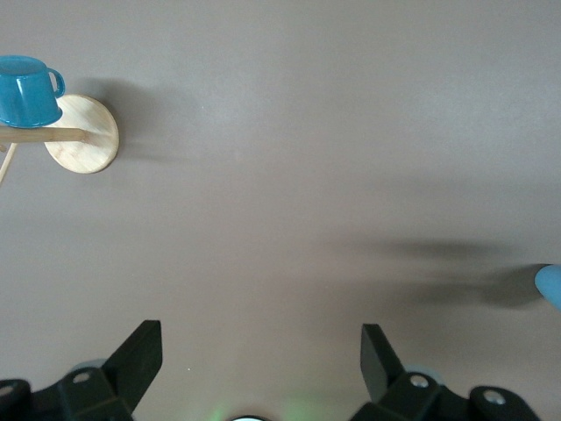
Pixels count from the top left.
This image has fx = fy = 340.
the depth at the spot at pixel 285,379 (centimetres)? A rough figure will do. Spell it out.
sixty-six centimetres
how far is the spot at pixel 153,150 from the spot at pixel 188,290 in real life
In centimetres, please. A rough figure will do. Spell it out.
twenty-six centimetres
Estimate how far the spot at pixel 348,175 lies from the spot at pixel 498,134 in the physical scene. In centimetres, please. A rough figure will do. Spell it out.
twenty-five centimetres
